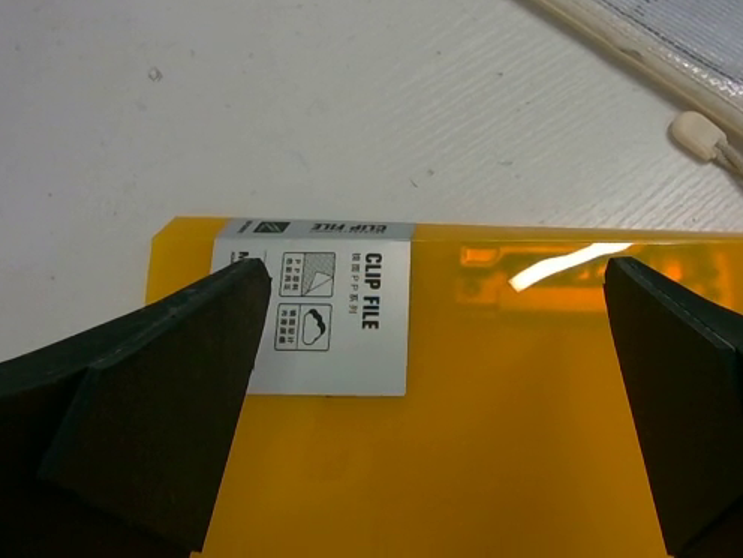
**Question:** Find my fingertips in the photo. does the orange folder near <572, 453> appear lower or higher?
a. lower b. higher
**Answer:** a. lower

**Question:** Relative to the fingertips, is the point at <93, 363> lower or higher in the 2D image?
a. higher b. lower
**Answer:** b. lower

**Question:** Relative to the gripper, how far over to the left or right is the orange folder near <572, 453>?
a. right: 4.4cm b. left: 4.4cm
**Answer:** a. right: 4.4cm

